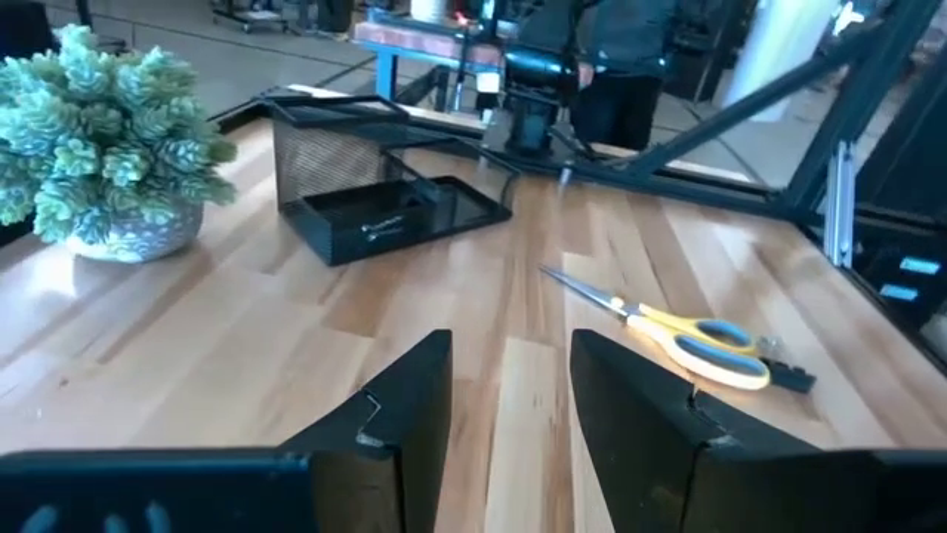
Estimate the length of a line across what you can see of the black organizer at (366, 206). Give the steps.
True size: about 13.8 cm
Edge pixels: (386, 101), (406, 246)
Size in the image = sqrt((406 - 386)^2 + (246 - 101)^2) = 146 px
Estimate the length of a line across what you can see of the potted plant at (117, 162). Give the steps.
True size: about 13.2 cm
Edge pixels: (117, 55), (117, 259)
Size in the image = 259 - 55 = 204 px
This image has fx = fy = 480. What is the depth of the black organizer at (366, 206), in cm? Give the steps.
Distance from the camera = focal length * true size / size in the image = 480 * 13.8 / 146 = 45.4 cm
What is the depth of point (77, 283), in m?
0.317
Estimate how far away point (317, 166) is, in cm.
39.9
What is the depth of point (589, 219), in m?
0.535
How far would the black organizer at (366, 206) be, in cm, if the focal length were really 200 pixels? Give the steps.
Distance from the camera = focal length * true size / size in the image = 200 * 13.8 / 146 = 18.9 cm
